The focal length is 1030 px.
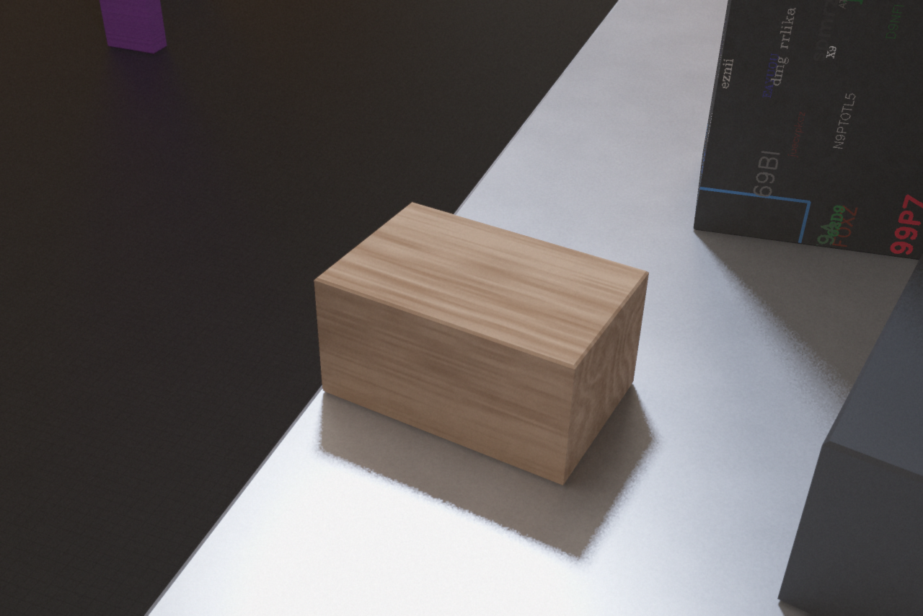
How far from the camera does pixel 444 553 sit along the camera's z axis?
199 millimetres

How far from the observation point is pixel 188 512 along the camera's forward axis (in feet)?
4.11

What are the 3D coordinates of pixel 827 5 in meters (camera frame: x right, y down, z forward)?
(0.092, -0.076, 0.259)

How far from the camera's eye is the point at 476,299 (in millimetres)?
215

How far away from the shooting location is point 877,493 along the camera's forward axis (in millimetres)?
167

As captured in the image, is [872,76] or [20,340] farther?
[20,340]

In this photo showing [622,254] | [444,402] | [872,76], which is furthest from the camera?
[622,254]

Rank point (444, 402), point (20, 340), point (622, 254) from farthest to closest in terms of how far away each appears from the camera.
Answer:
point (20, 340) → point (622, 254) → point (444, 402)

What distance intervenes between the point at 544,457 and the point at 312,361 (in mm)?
1311

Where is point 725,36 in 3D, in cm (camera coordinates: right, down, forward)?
(6.9, -7.1, 26.9)

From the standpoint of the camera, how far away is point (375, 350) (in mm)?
222

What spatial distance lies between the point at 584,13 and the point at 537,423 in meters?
2.73

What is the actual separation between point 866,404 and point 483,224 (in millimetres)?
98

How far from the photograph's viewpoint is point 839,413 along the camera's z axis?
17.5 centimetres

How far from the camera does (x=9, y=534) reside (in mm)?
1217

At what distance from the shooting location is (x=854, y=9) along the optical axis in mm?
258

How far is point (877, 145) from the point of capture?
0.28m

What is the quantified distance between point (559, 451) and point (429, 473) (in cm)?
2.8

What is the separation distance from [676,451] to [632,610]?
4.6cm

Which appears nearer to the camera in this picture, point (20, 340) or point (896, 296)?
point (896, 296)

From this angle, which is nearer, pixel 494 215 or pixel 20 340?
pixel 494 215

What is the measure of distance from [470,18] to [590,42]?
240.0 centimetres

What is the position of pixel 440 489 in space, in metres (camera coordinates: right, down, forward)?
(-0.004, 0.038, 0.213)
